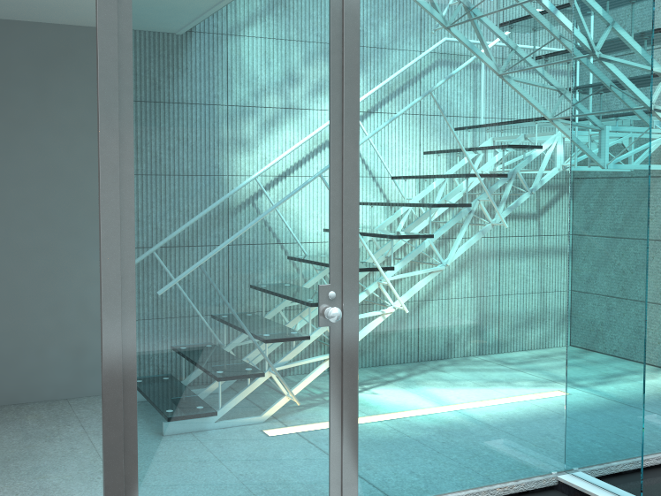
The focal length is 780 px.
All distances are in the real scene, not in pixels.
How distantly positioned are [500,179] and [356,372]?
91 centimetres

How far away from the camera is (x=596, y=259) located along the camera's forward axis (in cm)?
298

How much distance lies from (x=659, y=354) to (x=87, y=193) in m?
2.92

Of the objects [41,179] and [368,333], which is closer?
[368,333]

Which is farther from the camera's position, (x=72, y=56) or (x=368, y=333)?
(x=72, y=56)

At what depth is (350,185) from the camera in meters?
2.65

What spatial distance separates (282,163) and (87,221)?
2.02m

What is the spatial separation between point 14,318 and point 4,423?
0.57 metres

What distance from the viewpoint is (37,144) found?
4059 mm

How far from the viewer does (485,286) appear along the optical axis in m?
2.94

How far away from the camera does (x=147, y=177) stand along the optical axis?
92.8 inches

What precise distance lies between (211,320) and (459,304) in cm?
95

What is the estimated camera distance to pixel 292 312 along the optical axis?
2601 millimetres

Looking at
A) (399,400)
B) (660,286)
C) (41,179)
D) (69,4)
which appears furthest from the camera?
(41,179)

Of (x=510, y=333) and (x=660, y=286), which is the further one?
(x=660, y=286)

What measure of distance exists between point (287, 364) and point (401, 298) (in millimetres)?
480

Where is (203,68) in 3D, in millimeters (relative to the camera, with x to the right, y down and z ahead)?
(-394, -557, 2413)

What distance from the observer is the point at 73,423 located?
12.4 feet

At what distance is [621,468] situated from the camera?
114 inches

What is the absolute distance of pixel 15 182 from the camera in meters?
4.02

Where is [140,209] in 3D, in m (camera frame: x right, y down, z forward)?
(-0.57, -0.12, 2.35)

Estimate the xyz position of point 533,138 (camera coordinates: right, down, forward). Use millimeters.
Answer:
(770, -417, 2998)

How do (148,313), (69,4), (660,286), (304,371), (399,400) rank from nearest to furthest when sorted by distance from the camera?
(148,313) → (304,371) → (399,400) → (660,286) → (69,4)
